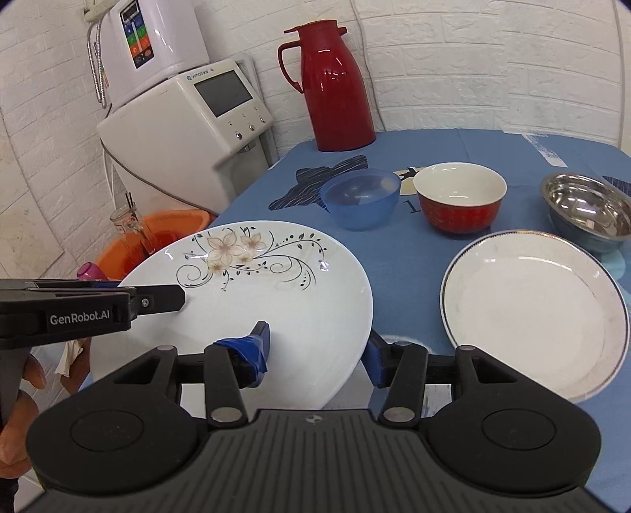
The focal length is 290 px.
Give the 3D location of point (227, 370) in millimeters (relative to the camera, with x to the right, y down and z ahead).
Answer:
(-25, 32, 77)

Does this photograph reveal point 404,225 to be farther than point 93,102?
No

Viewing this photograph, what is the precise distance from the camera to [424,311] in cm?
24.4

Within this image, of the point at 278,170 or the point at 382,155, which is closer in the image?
the point at 382,155

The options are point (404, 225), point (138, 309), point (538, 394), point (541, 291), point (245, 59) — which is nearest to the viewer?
point (538, 394)

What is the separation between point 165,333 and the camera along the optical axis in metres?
0.161

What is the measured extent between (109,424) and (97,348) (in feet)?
0.373

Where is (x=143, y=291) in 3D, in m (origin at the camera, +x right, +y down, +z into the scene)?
(-0.100, 0.020, 0.150)

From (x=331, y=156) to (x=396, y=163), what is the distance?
0.155 meters

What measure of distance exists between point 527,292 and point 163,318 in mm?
289

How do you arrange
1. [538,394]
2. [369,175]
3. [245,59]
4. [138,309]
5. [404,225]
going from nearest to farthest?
[538,394]
[138,309]
[404,225]
[369,175]
[245,59]

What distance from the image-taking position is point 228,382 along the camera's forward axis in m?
0.071

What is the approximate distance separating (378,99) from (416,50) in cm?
15.9

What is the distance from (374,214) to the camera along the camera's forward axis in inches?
13.25

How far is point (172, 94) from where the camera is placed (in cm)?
50.8

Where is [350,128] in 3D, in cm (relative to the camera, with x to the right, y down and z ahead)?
(7.7, -27.7, 58.7)

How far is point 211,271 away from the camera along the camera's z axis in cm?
20.0

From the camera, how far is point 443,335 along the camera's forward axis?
0.220m

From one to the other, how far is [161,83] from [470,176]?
0.627 meters

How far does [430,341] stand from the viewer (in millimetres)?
219

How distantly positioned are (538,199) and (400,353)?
1.235 ft

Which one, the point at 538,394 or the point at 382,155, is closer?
the point at 538,394

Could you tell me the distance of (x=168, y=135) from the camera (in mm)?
587
